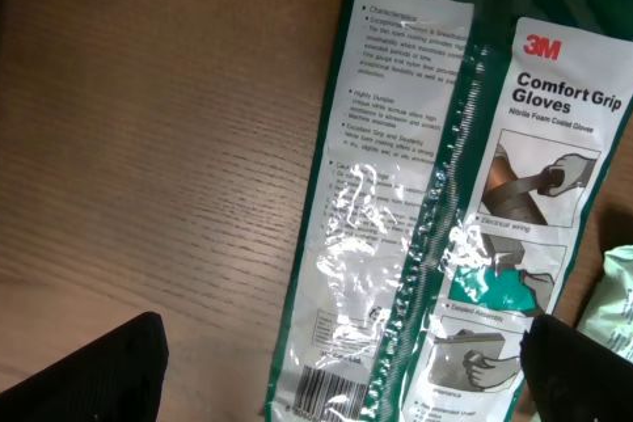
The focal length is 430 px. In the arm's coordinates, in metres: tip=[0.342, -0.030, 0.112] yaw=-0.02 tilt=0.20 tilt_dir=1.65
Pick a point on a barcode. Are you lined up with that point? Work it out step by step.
Barcode: at (328, 396)
Spot straight below the gripper: (344, 200)
Error right in the picture ≈ -0.007 m
Error up in the picture ≈ -0.111 m
Picture right, in the arm's axes = (cos(yaw), sin(yaw)) = (cos(-0.02), sin(-0.02)) = (1.000, -0.020)
Picture up, in the arm's axes = (-sin(yaw), cos(yaw)) = (0.020, 1.000)
Move = error right × picture right + error up × picture up = -0.007 × (1.000, -0.020) + (-0.111) × (0.020, 1.000) = (-0.009, -0.111) m
New position = tip + move = (0.342, -0.030) + (-0.009, -0.111) = (0.333, -0.141) m
Distance to move = √((-0.009)² + (-0.111)²) = 0.111 m
Lined up (within 0.02 m)? 0.111 ≥ 0.02, so no
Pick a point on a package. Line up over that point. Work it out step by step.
Package: at (499, 42)
Spot straight below the gripper: (344, 200)
Error right in the picture ≈ 0.065 m
Error up in the picture ≈ 0.070 m
Picture right, in the arm's axes = (cos(yaw), sin(yaw)) = (cos(-0.02), sin(-0.02)) = (1.000, -0.020)
Picture up, in the arm's axes = (-sin(yaw), cos(yaw)) = (0.020, 1.000)
Move = error right × picture right + error up × picture up = 0.065 × (1.000, -0.020) + 0.070 × (0.020, 1.000) = (0.066, 0.069) m
New position = tip + move = (0.342, -0.030) + (0.066, 0.069) = (0.408, 0.039) m
Distance to move = √(0.066² + 0.069²) = 0.095 m
Lined up before the move (within 0.02 m)? 0.095 ≥ 0.02, so no
